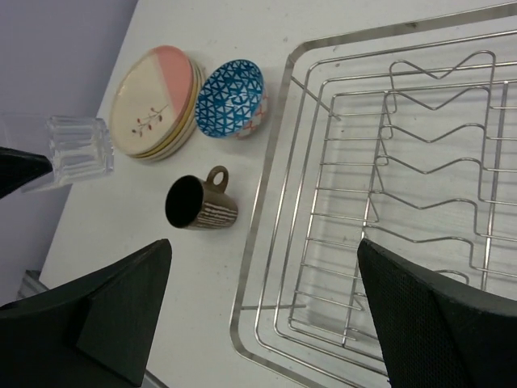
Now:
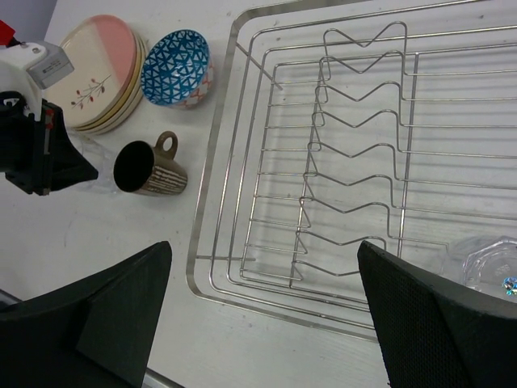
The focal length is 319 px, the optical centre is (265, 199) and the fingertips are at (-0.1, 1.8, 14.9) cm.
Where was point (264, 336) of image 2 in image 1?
out of view
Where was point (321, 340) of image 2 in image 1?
out of view
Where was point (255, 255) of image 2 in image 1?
[306, 301]
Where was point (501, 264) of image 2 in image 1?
out of view
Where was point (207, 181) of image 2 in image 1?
[257, 218]
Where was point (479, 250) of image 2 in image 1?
out of view
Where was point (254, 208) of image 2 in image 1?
[305, 251]
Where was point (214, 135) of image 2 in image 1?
[266, 169]
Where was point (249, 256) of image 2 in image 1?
[299, 302]
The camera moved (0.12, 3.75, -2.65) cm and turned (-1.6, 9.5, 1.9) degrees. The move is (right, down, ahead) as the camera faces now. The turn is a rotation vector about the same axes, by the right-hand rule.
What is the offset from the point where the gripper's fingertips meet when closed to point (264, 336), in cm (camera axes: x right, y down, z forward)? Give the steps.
Same point in image 1: out of view, so can't triangulate
Estimated depth ≈ 37.5 cm
Right of the camera ≈ -0.1 cm
Down from the camera ≈ 16.3 cm
Offset = (right, down, depth) − fingertips = (-0.1, 16.3, 37.5) − (-0.1, 1.8, 14.9) = (0.0, 14.5, 22.6) cm
Between the fingers? no
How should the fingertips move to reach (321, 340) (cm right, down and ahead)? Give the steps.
Same point in image 1: out of view, so can't triangulate
Estimated depth ≈ 35.0 cm
Right of the camera ≈ 6.3 cm
Down from the camera ≈ 15.7 cm
Offset = (right, down, depth) − fingertips = (6.3, 15.7, 35.0) − (-0.1, 1.8, 14.9) = (6.4, 13.9, 20.1) cm
Between the fingers? no
